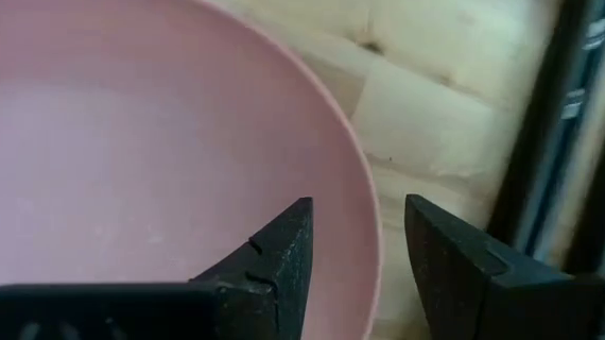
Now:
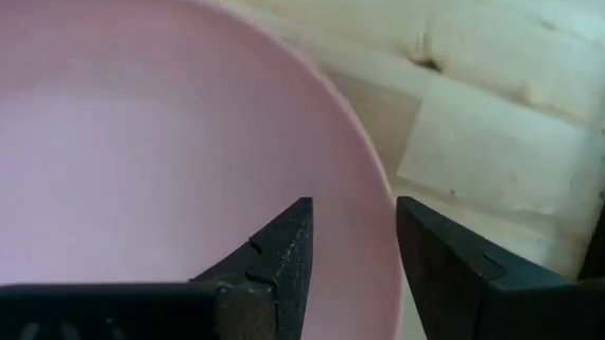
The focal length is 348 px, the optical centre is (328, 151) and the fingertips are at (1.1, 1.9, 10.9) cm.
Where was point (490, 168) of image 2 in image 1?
[422, 139]
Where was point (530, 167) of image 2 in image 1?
[453, 138]
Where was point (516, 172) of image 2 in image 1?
[442, 143]
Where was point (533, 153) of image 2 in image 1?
[455, 126]
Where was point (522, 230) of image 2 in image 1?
[446, 191]
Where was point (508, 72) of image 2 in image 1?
[437, 57]
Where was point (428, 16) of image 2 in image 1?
[372, 4]
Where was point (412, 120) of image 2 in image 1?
[357, 97]
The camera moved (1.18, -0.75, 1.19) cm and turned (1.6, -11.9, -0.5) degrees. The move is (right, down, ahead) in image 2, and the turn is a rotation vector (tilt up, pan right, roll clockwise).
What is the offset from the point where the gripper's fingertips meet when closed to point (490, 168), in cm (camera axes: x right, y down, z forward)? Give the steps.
Match in image 1: (422, 139)
Lens distortion: small
With the camera's turn undone = (422, 139) rotated by (-1.6, 11.9, 0.5) degrees = (505, 149)
Parallax in y = 149 − 168 = -19 px
Pixels from centre = 149 − 151 = -2 px
Depth = (focal length × move down − pixels from centre × move ahead) / parallax = (348 × (-0.75) − (-2) × 1.19) / (-19) = (-261 − (-2.38)) / (-19) = -258.62 / (-19) = 13.6 cm
Right of the camera = (x − centre x) × depth / focal length = (490 − 328) × 13.6 / 348 = 6.3 cm
Down from the camera = (y − centre y) × depth / focal length = (168 − 151) × 13.6 / 348 = 0.7 cm
Offset = (right, down, depth) − fingertips = (6.3, 0.7, 13.6) − (1.1, 1.9, 10.9) = (5.2, -1.2, 2.7) cm
Between the fingers? no
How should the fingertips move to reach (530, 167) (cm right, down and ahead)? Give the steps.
Match in image 1: (453, 138)
Lens distortion: small
With the camera's turn undone = (453, 138) rotated by (-1.6, 11.9, 0.5) degrees = (543, 148)
Parallax in y = 148 − 167 = -19 px
Pixels from centre = 148 − 151 = -3 px
Depth = (focal length × move down − pixels from centre × move ahead) / parallax = (348 × (-0.75) − (-3) × 1.19) / (-19) = (-261 − (-3.57)) / (-19) = -257.43 / (-19) = 13.5 cm
Right of the camera = (x − centre x) × depth / focal length = (530 − 328) × 13.5 / 348 = 7.8 cm
Down from the camera = (y − centre y) × depth / focal length = (167 − 151) × 13.5 / 348 = 0.6 cm
Offset = (right, down, depth) − fingertips = (7.8, 0.6, 13.5) − (1.1, 1.9, 10.9) = (6.7, -1.3, 2.6) cm
Between the fingers? no
